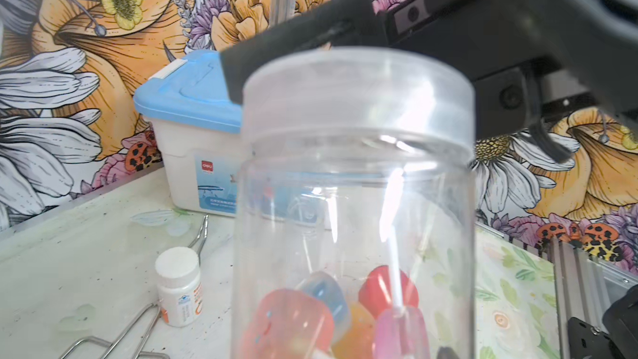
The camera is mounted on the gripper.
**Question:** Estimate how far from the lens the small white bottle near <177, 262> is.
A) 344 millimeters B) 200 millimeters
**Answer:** A

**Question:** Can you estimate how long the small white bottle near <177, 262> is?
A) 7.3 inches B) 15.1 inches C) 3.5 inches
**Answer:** C

